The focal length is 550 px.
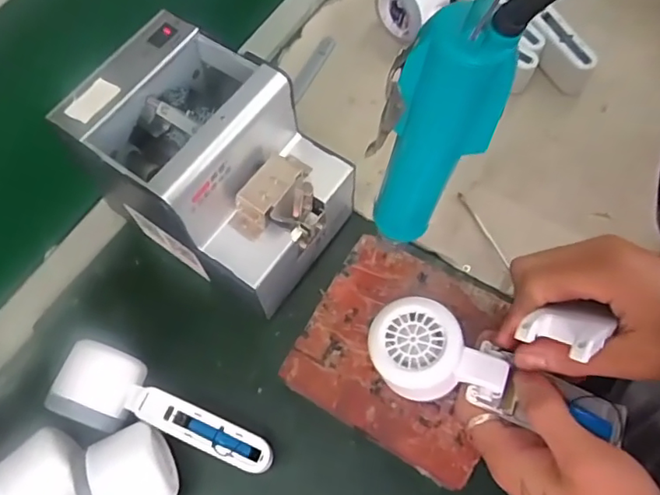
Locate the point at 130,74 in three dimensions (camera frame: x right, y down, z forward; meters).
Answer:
(-0.146, -0.127, 0.391)

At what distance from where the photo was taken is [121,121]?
1.260 feet

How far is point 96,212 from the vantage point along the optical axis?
1.614 ft

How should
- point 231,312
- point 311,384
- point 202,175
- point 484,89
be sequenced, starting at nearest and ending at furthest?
point 484,89 < point 202,175 < point 311,384 < point 231,312

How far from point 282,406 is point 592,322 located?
0.225 meters

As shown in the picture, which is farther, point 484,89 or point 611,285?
point 611,285

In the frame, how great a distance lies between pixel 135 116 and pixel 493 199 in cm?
30.3

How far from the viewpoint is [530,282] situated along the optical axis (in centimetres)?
34.0

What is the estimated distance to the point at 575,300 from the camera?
33.4 centimetres

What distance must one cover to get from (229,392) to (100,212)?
0.207m

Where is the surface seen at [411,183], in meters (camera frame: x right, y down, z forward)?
(0.043, -0.034, 0.293)

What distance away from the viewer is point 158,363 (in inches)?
17.05

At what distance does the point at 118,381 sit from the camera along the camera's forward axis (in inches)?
15.54

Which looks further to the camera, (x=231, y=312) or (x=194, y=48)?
(x=231, y=312)

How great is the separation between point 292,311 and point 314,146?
137 millimetres

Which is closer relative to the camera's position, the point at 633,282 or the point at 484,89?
the point at 484,89

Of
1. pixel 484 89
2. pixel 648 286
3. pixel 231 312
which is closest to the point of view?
pixel 484 89

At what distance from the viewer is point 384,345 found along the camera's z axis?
34.9cm

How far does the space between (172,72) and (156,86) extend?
0.015 m

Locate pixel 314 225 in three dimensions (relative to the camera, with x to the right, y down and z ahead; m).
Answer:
(-0.012, -0.017, 0.413)

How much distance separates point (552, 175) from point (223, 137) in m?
0.297

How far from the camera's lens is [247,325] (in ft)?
1.494

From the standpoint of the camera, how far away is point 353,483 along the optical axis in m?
0.402
